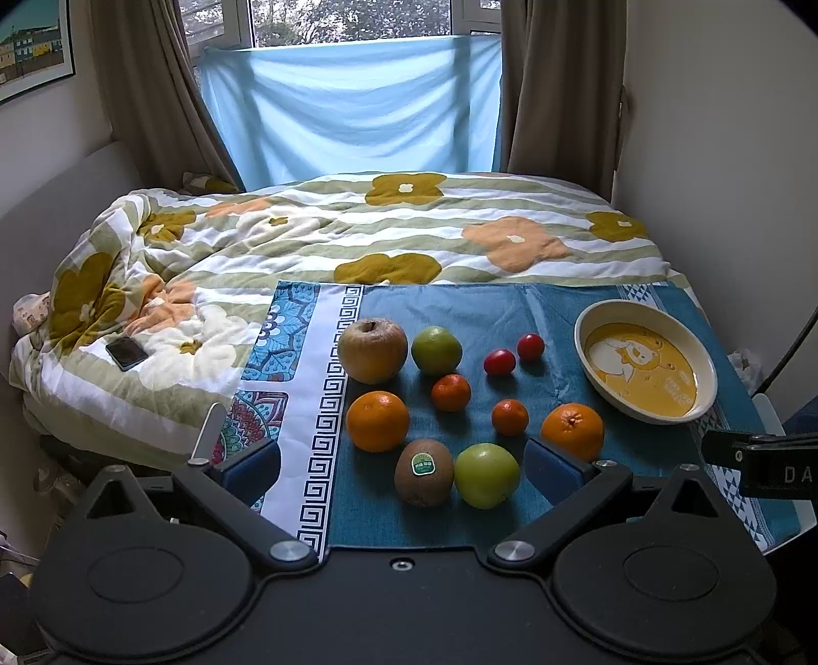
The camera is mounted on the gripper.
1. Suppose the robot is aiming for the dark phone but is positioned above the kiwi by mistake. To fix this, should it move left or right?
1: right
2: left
2
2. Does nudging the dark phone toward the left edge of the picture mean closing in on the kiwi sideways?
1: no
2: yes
1
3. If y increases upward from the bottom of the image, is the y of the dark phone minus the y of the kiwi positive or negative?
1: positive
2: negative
1
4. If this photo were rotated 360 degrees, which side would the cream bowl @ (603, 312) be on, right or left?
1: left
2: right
2
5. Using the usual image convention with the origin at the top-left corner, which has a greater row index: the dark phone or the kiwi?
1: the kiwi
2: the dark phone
1
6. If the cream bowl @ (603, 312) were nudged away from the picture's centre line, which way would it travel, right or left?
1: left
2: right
2
